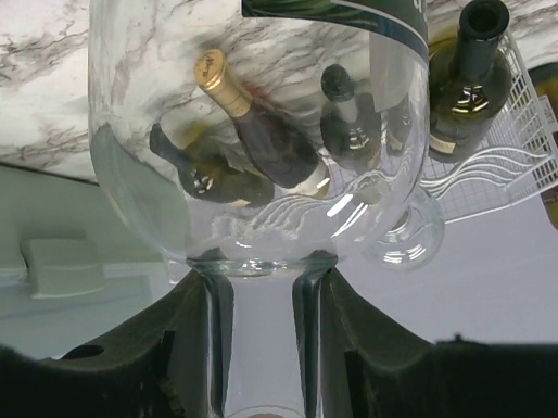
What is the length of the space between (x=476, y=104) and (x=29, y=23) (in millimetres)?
325

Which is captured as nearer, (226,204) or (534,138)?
(226,204)

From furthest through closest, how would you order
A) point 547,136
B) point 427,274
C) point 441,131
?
point 427,274, point 441,131, point 547,136

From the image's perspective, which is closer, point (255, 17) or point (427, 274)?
point (255, 17)

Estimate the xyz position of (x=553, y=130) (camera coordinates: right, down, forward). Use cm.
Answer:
(32.1, -9.2, 48.6)

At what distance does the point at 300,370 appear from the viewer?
0.384 ft

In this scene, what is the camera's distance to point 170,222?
0.334 feet

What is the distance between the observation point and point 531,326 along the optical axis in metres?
0.649

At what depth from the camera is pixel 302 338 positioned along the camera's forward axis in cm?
11.7

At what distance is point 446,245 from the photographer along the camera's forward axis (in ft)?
2.271

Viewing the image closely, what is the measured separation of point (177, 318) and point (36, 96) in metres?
0.298

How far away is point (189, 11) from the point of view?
0.285 feet

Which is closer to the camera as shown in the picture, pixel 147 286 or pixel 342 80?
pixel 342 80

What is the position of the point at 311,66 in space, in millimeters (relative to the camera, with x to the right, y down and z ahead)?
(7, -29, 87)

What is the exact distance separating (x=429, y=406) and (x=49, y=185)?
495 millimetres

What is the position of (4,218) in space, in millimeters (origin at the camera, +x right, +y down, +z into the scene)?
(-247, 9, 385)

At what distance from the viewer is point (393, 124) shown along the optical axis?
10.0 centimetres

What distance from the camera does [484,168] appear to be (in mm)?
504

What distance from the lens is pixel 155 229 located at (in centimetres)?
10.5

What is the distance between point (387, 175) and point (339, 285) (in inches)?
1.17

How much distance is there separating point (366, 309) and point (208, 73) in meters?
0.059

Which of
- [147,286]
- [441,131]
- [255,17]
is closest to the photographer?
[255,17]
